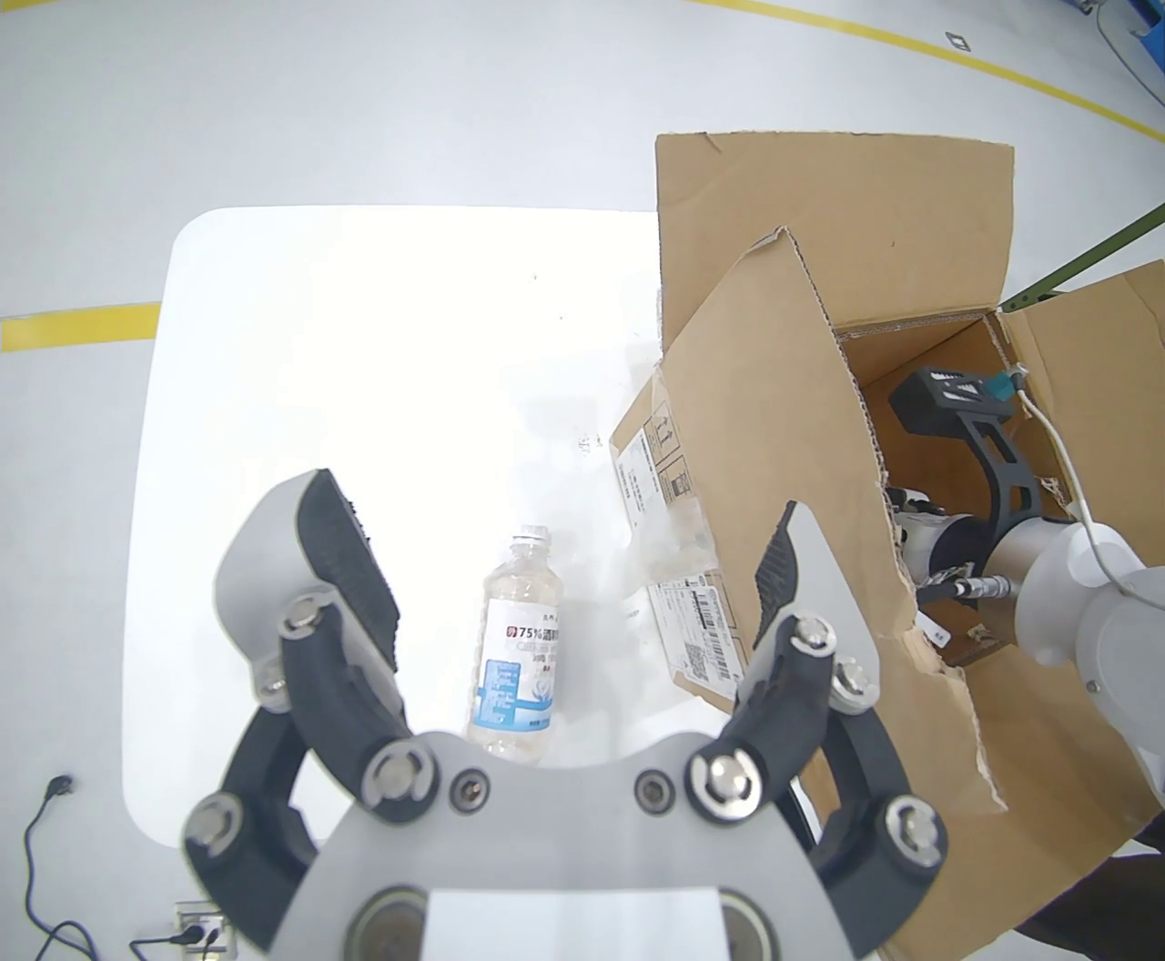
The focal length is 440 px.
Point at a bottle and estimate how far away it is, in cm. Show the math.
Position in the image: (511, 702)
Endpoints: (478, 637), (556, 647)
Span in the image = sqrt((556 - 478)**2 + (647 - 637)**2) = 79 px
Physical span ~ 6.4 cm
Distance from the camera = focal length * physical span / span in the image = 440 * 6.4 / 79 = 35.6 cm
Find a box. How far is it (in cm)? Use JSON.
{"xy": [762, 405], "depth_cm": 20.4}
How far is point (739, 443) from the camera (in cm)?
22.2
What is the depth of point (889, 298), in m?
0.301
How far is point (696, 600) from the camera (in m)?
0.294
